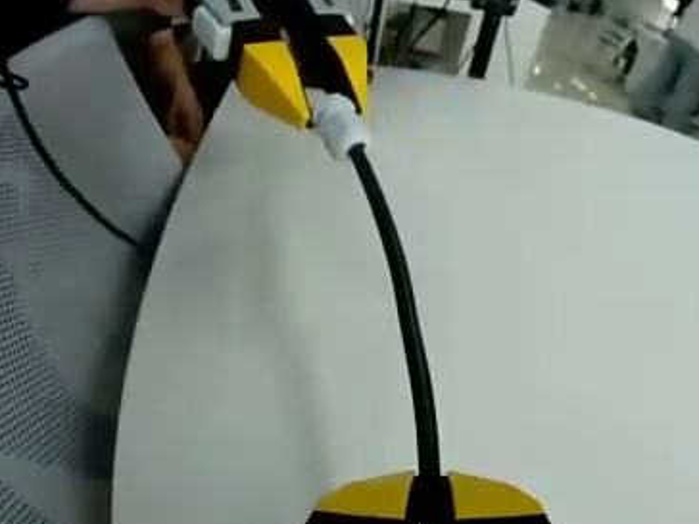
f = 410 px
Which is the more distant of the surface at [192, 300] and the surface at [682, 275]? the surface at [682, 275]
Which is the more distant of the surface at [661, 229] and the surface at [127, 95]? the surface at [661, 229]
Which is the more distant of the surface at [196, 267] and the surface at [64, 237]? the surface at [196, 267]
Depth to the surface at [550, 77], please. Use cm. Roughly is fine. 300 cm
